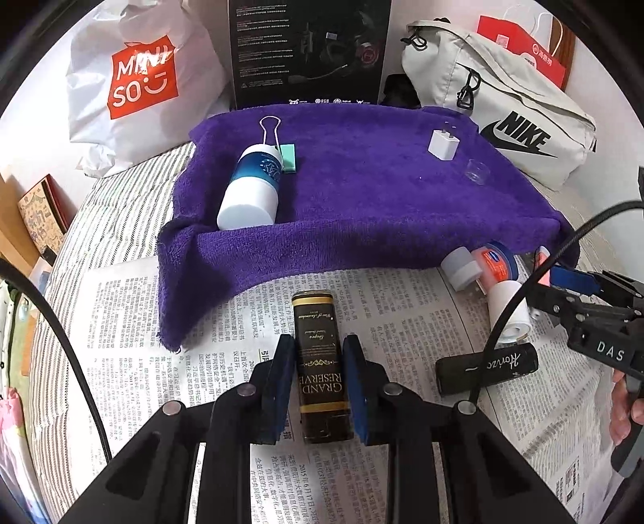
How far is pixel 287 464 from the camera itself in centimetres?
9.2

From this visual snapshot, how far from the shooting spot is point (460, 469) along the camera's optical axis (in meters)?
0.042

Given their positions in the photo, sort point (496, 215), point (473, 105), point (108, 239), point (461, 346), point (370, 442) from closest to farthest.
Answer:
point (370, 442), point (461, 346), point (108, 239), point (496, 215), point (473, 105)

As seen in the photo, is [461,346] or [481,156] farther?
[481,156]

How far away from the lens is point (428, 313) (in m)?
0.139

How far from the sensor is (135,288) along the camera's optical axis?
5.41 inches

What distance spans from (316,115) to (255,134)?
0.238ft

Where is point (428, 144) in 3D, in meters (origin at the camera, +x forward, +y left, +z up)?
(0.253, -0.137, 0.168)

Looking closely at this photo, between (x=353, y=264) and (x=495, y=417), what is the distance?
131 millimetres

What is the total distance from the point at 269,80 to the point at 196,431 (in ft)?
1.194

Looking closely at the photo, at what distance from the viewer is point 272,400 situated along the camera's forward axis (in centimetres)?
7.3

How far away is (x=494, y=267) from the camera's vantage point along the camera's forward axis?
0.136 m

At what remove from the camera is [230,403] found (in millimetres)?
68

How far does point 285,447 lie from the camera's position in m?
0.097

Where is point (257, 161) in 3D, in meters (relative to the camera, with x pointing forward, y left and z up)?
(0.153, 0.041, 0.081)

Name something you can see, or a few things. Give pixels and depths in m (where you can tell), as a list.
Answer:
- newspaper [127,329]: 0.121 m
- white charger plug [442,143]: 0.222 m
- white cylinder [500,298]: 0.123 m
- purple towel [382,210]: 0.179 m
- green binder clip [288,155]: 0.195 m
- white shopping bag [136,76]

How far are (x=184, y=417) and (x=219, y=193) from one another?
0.156 metres

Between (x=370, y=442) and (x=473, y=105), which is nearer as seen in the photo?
(x=370, y=442)
